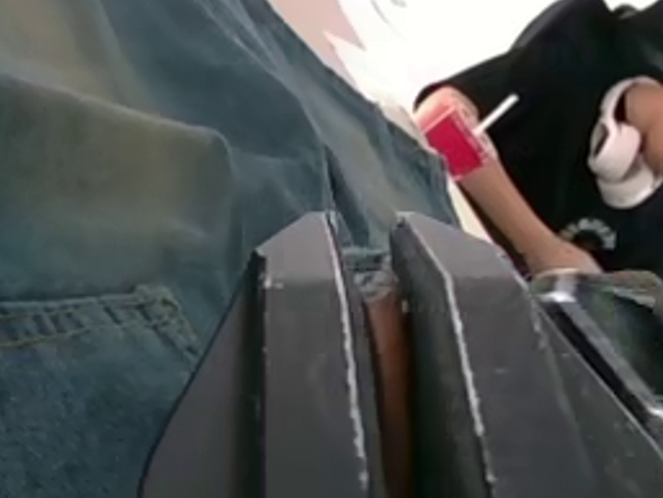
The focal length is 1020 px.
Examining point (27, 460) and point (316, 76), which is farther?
point (316, 76)

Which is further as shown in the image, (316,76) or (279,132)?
(316,76)

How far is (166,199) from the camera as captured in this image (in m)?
0.269

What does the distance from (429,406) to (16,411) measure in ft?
0.376

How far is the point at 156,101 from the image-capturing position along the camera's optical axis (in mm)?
325

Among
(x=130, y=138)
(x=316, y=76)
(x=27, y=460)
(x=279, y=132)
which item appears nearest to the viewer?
(x=27, y=460)

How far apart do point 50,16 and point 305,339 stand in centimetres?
24.1

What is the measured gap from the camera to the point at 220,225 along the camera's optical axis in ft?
0.964

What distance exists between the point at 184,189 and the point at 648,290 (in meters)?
0.155

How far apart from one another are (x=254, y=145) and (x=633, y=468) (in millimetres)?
314

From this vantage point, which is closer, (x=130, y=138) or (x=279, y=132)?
(x=130, y=138)

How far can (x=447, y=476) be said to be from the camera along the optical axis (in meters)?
0.068

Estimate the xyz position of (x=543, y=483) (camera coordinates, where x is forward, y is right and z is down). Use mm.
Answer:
(64, 13, 14)

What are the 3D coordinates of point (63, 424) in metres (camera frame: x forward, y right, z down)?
(0.179, -0.047, 0.031)

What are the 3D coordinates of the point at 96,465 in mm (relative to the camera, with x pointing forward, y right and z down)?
(181, -42, 38)

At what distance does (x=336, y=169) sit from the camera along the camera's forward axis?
429mm

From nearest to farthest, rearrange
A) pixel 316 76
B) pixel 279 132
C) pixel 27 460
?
1. pixel 27 460
2. pixel 279 132
3. pixel 316 76

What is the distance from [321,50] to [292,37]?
106 mm

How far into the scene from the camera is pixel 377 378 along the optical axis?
3.16 inches

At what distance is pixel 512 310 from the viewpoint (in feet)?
0.250

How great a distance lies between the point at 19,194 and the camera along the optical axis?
0.208 m

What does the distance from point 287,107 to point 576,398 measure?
1.101 feet

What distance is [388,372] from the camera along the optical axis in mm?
81
